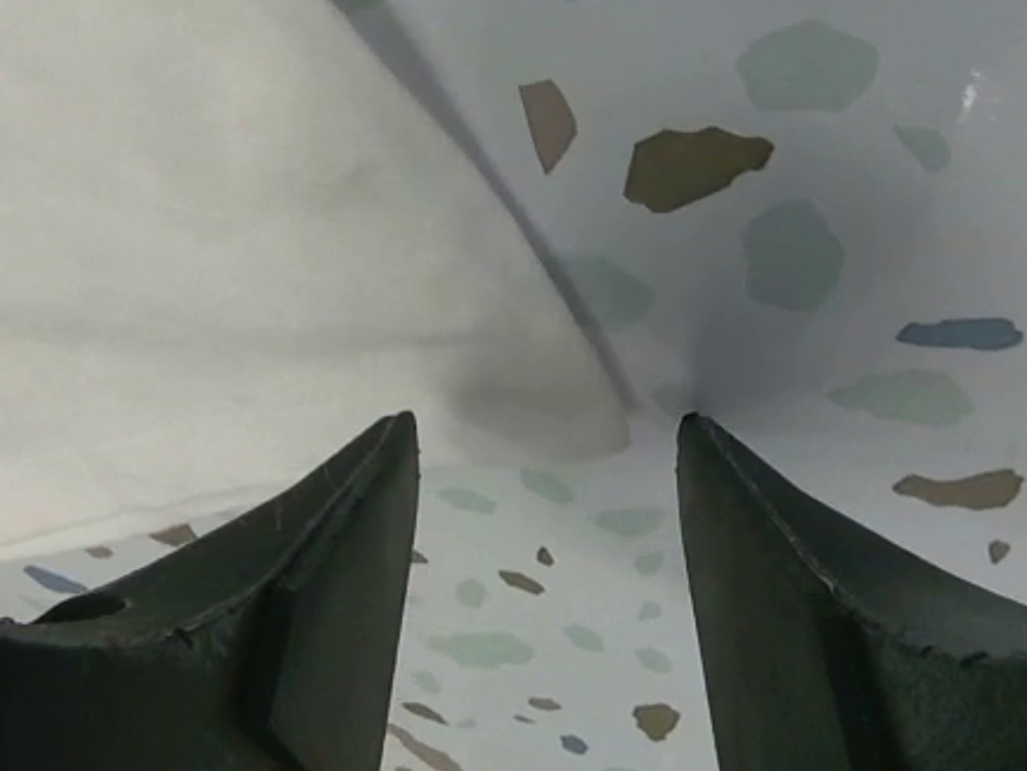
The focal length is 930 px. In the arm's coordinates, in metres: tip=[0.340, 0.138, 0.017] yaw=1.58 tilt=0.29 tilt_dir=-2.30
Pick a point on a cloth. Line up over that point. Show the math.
Cloth: at (126, 235)
Where the gripper would land: (560, 390)
Gap right in the image ~ -0.076 m
Gap up in the image ~ 0.021 m
Image right, in the arm's axes = (cos(yaw), sin(yaw)) = (cos(1.58), sin(1.58)) = (-0.009, 1.000)
Image up, in the arm's axes = (-sin(yaw), cos(yaw)) = (-1.000, -0.009)
Move = gap right * image right + gap up * image up = -0.076 * (-0.009, 1.000) + 0.021 * (-1.000, -0.009) = (-0.020, -0.076) m
New position = tip + move = (0.340, 0.138) + (-0.020, -0.076) = (0.320, 0.062) m
Distance to move = sqrt((-0.020)**2 + (-0.076)**2) = 0.079 m
Lined up to begin with (within 0.02 m)? 0.079 >= 0.02, so no
